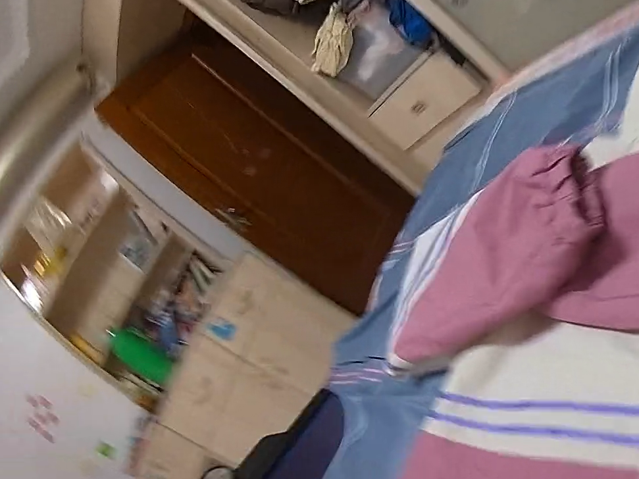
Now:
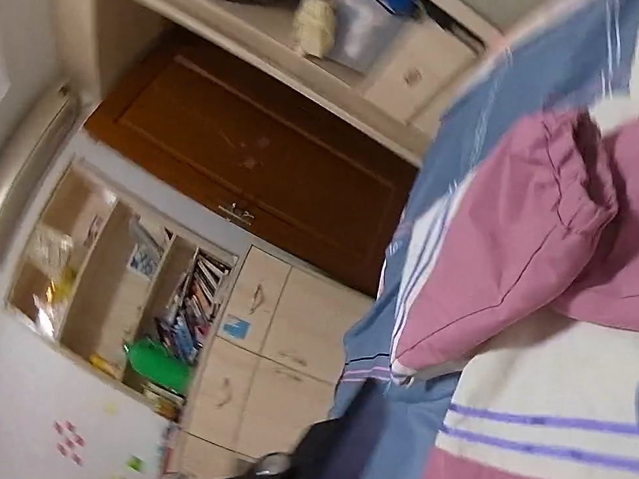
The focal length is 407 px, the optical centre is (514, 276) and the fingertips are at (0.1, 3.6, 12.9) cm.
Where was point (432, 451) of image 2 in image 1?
[420, 437]
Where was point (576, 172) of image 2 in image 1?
[569, 195]
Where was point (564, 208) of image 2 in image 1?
[557, 223]
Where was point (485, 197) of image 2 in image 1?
[488, 213]
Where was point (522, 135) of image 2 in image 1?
[525, 163]
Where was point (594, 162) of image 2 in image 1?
[585, 189]
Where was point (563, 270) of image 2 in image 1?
[553, 273]
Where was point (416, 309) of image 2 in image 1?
[417, 309]
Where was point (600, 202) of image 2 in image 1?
[588, 220]
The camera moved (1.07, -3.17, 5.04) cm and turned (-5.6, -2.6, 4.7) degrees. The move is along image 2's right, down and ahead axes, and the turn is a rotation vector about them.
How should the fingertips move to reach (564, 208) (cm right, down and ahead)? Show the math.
Same point in image 1: (557, 223)
Lens distortion: small
Corrected for the turn = (557, 223) rotated by (5.6, 2.6, -4.7) degrees = (570, 177)
Disparity in y = 177 − 208 = -31 px
Pixels from centre = 177 − 276 = -99 px
Depth = (focal length × move down − pixels from centre × move ahead) / disparity = (407 × (-3.17) − (-99) × 5.04) / (-31) = (-1290.19 − (-498.96)) / (-31) = -791.23 / (-31) = 25.5 cm
Right of the camera = (x − centre x) × depth / focal length = (564 − 514) × 25.5 / 407 = 3.1 cm
Down from the camera = (y − centre y) × depth / focal length = (208 − 276) × 25.5 / 407 = -4.3 cm
Offset = (right, down, depth) − fingertips = (3.1, -4.3, 25.5) − (0.1, 3.6, 12.9) = (3.0, -7.9, 12.6) cm
Would closing now pinch that exact spot? no
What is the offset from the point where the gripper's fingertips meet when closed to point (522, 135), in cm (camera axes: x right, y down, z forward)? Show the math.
Same point in image 1: (525, 163)
Lens distortion: too large to triangulate
Depth by eye ≈ 31.0 cm
Right of the camera ≈ 0.7 cm
Down from the camera ≈ -11.2 cm
Offset = (right, down, depth) − fingertips = (0.7, -11.2, 31.0) − (0.1, 3.6, 12.9) = (0.6, -14.8, 18.1) cm
Would closing now pinch that exact spot? no
